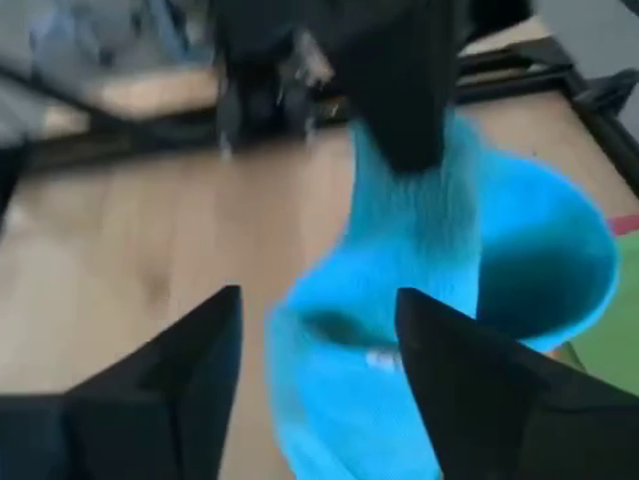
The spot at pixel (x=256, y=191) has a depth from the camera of 498 millimetres.
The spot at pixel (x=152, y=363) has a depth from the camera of 64 millimetres.
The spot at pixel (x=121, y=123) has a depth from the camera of 508 millimetres.
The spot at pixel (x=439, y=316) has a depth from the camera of 89 millimetres.
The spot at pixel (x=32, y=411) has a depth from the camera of 32 millimetres.
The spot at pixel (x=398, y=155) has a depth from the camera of 112 millimetres.
